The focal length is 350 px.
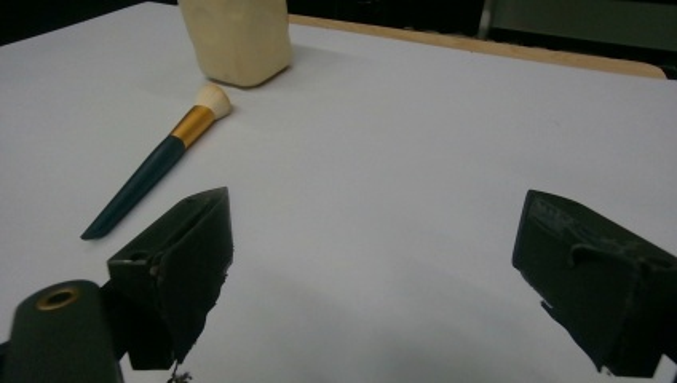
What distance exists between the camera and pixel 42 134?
0.314 metres

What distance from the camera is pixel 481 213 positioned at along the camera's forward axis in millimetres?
220

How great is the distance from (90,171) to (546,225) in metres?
0.310

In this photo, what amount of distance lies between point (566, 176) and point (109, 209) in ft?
1.016

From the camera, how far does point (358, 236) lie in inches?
8.32

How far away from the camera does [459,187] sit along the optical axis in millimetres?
238

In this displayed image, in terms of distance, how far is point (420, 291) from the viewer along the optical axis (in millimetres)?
183

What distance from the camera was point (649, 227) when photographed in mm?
206

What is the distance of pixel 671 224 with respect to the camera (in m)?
0.207

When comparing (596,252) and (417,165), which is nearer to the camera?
(596,252)

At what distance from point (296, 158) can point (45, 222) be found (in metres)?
0.175

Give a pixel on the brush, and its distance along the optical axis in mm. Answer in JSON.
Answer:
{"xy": [160, 163], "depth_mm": 256}

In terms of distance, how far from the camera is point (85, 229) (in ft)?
0.741

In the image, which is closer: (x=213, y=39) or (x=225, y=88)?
(x=213, y=39)

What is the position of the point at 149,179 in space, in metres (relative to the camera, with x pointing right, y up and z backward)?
(-0.135, 0.008, -0.247)

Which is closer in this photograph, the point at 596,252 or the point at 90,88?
the point at 596,252

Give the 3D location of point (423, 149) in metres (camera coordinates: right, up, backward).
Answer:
(0.067, 0.033, -0.272)

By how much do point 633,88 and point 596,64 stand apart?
115 mm
